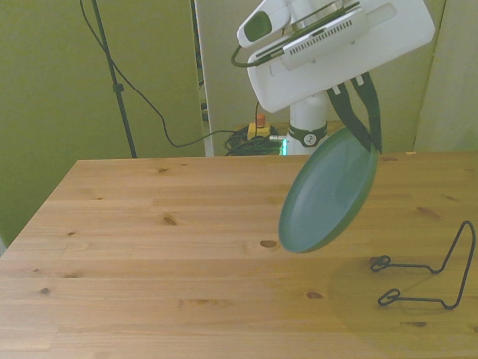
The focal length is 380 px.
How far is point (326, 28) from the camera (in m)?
0.403
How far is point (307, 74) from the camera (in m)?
0.429
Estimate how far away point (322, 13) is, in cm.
38.6
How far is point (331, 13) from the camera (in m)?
0.388
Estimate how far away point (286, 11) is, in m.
0.385
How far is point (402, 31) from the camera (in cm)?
38.7
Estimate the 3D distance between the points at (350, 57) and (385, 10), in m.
0.054
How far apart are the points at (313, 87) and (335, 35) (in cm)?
5.8
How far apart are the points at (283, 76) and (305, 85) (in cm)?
2.7
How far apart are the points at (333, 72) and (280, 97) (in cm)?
6.6
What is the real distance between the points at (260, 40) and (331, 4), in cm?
7.9
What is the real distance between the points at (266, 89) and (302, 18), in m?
0.089
